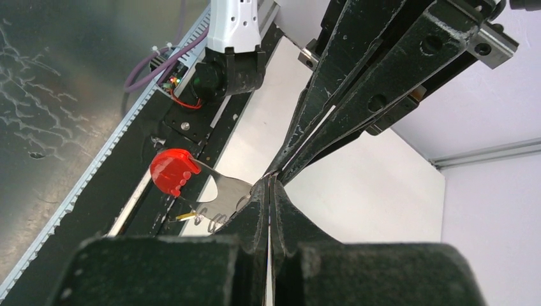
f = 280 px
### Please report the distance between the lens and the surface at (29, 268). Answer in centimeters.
about 33.0 cm

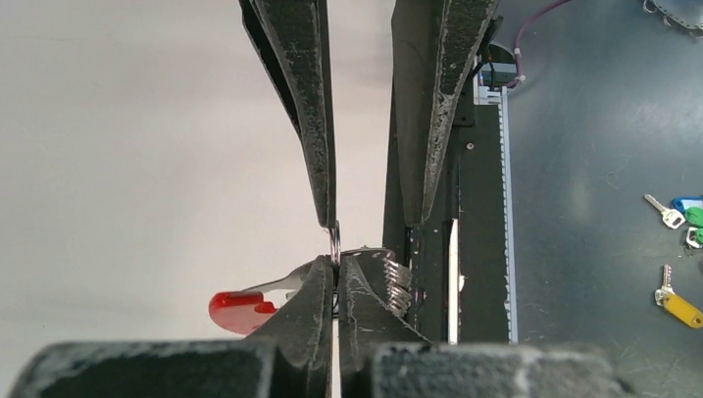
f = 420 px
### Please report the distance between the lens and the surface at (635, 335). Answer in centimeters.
about 48.6 cm

